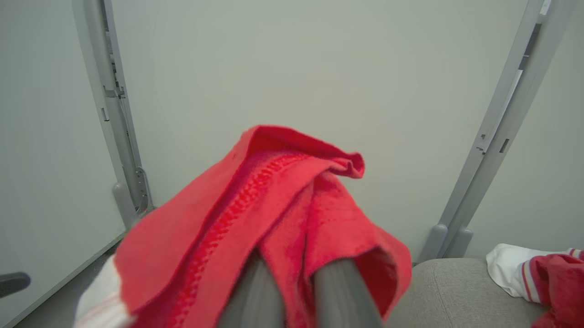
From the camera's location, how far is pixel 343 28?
1.591ft

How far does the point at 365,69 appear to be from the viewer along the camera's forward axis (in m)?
0.514

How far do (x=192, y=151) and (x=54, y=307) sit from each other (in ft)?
1.811

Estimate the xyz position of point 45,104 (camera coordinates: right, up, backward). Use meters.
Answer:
(-0.525, 0.126, -0.450)

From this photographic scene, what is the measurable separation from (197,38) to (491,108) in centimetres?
71.9

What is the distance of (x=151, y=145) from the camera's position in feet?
2.387

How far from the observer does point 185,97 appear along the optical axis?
24.95 inches

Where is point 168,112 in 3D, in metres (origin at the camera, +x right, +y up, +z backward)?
(-0.370, 0.151, -0.665)

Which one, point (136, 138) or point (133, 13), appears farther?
point (136, 138)

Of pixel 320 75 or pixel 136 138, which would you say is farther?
pixel 136 138

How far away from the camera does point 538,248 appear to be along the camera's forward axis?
0.589m

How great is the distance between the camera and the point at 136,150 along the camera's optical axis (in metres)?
0.743

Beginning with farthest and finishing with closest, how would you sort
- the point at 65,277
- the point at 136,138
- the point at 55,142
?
the point at 136,138
the point at 65,277
the point at 55,142

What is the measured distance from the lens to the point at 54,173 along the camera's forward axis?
48.9cm

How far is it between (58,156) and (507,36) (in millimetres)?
1012

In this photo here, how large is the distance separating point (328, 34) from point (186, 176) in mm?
602

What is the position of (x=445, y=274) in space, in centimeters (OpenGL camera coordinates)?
(24.9, -18.1, -35.3)

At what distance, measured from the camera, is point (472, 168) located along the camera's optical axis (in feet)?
1.819

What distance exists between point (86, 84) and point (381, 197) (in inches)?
32.04

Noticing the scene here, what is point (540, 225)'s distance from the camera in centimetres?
56.4

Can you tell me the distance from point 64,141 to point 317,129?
608 mm

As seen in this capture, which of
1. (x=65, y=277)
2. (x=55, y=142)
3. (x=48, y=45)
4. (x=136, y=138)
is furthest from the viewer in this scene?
(x=136, y=138)

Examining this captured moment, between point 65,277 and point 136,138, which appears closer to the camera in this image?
point 65,277
